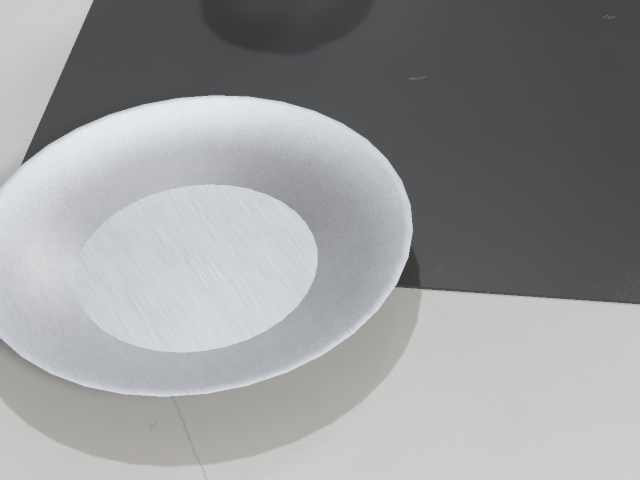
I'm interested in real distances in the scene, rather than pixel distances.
Distance (pixel (483, 120), pixel (549, 433)):
6.0 in
dist the plate near (197, 245) to pixel (597, 395):
5.8 in
the plate near (197, 245) z distance from camera:
26.2 in
farther target (pixel (265, 345), pixel (171, 92)):
pixel (171, 92)
farther from viewpoint pixel (68, 110) vs pixel (549, 433):
pixel (68, 110)
pixel (483, 120) camera distance:
28.0 in
